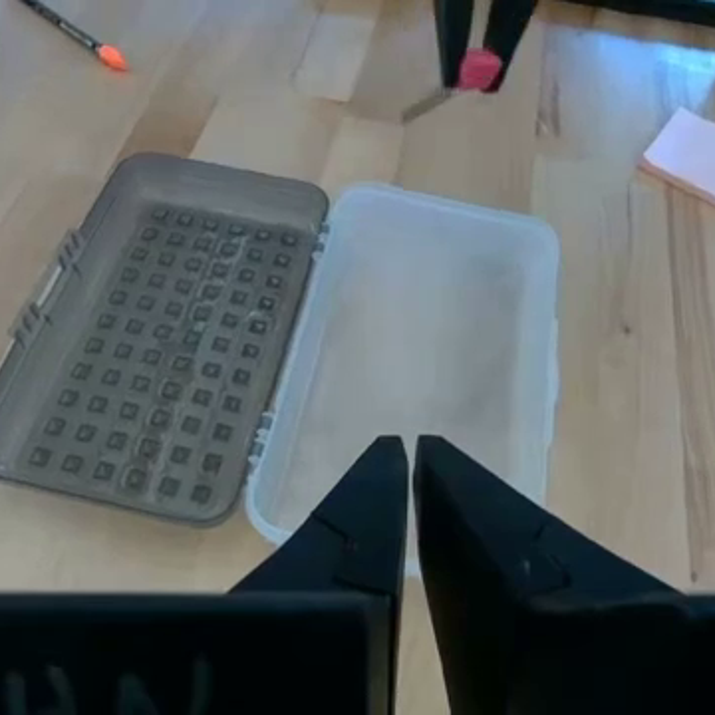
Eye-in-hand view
(1) If you cut the photo in half but wanted to keep the lid, which half would you keep, left or right?
Solution: left
(2) Want the lid farther from the image centre? Push it from which side, left or right?
Solution: right
